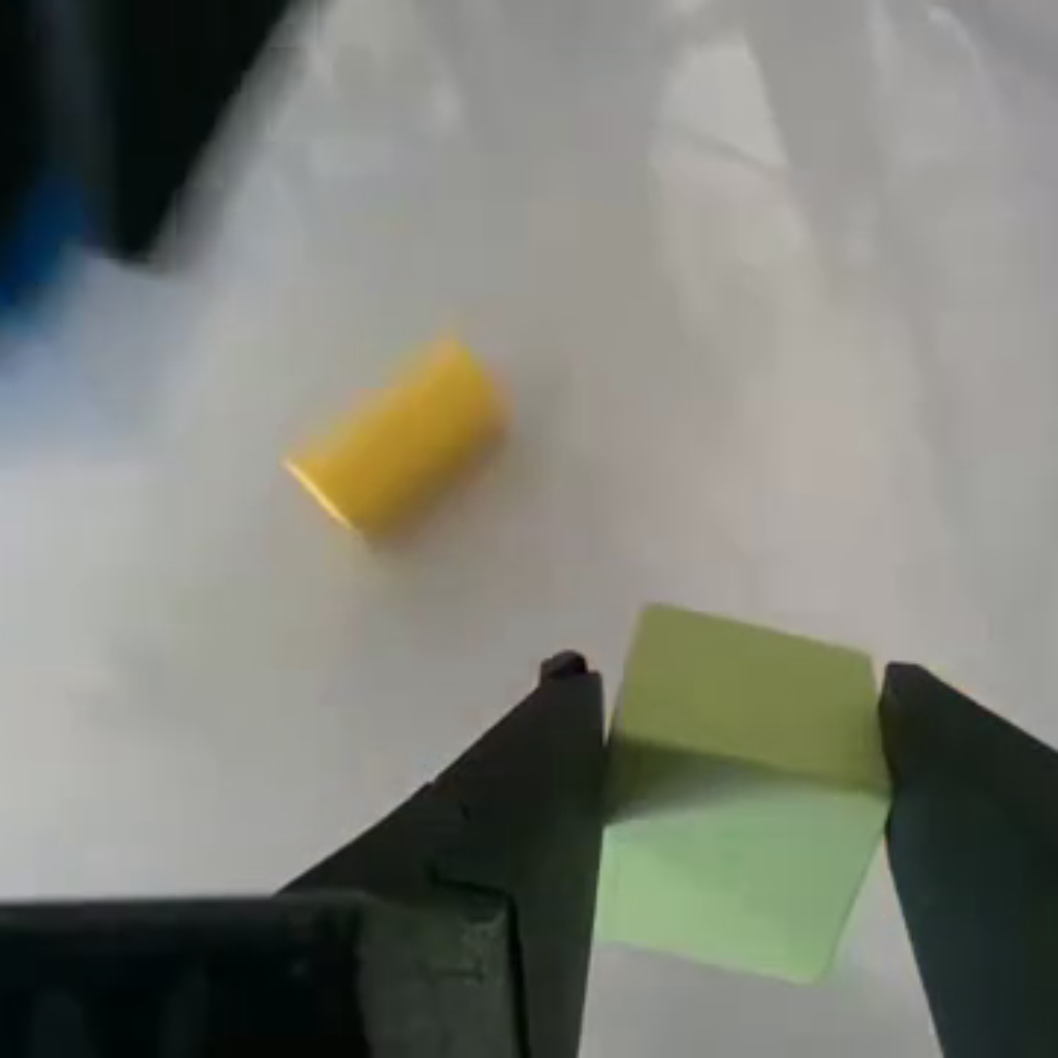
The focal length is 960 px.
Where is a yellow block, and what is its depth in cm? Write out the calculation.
Position in the image: (398, 436)
Endpoints: (324, 507), (492, 379)
Size in the image = √((492 - 324)² + (507 - 379)²) = 211 px
True size ≈ 6.7 cm
Distance from the camera = focal length · true size / size in the image = 960 · 6.7 / 211 = 30.5 cm
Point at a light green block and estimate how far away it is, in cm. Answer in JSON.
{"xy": [739, 771], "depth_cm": 9.6}
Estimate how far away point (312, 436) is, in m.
0.326
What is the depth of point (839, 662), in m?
0.110
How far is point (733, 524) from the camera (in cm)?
26.9
